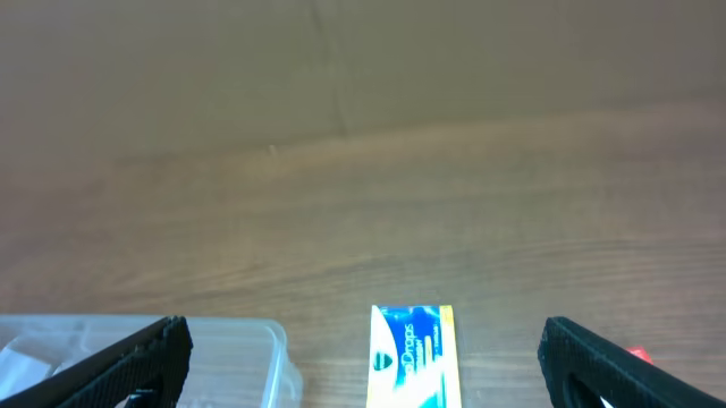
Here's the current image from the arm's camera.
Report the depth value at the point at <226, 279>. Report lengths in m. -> Estimated at 0.465 metres.
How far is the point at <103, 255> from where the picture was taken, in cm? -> Estimated at 53.0 centimetres.
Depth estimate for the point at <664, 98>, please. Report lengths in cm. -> It's 54.4 centimetres away.
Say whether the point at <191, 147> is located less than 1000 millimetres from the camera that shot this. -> yep
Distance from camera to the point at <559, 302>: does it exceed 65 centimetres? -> nope
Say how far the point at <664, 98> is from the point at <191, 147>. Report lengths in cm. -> roughly 76.4 centimetres
